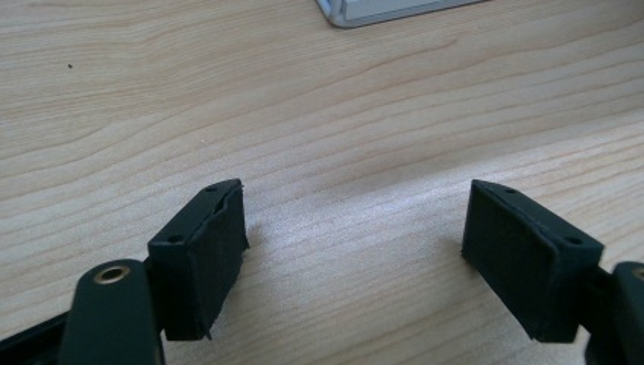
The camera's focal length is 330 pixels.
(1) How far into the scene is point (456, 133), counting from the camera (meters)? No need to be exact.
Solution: ~0.13 meters
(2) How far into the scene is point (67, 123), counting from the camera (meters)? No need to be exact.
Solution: ~0.13 meters
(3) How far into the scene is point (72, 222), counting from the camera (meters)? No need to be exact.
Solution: ~0.11 meters
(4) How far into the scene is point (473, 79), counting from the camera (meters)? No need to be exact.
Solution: ~0.14 meters
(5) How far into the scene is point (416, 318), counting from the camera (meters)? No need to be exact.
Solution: ~0.10 meters
